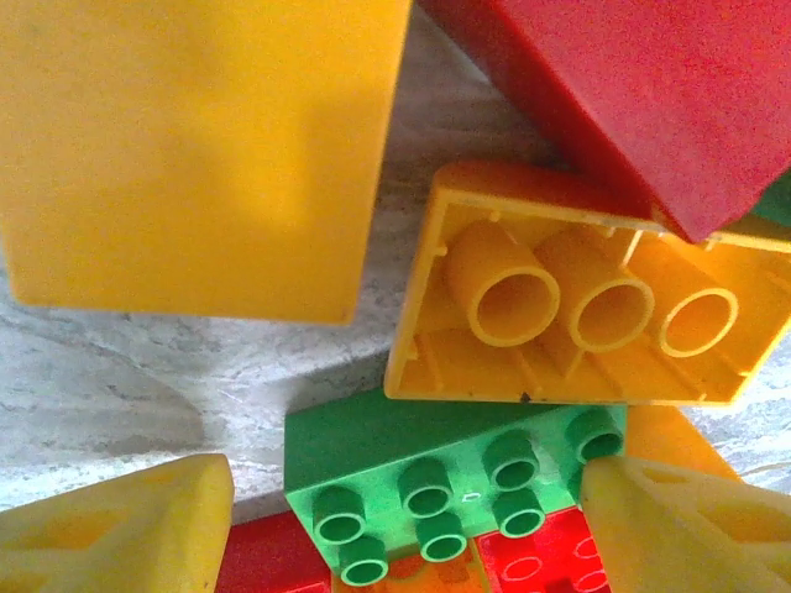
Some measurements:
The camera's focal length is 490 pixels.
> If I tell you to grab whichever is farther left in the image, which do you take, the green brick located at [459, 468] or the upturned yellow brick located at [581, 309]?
The green brick.
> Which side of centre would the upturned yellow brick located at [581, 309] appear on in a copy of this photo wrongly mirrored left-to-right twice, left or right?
Right.
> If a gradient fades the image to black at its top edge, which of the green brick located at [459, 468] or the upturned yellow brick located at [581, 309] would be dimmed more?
The upturned yellow brick.
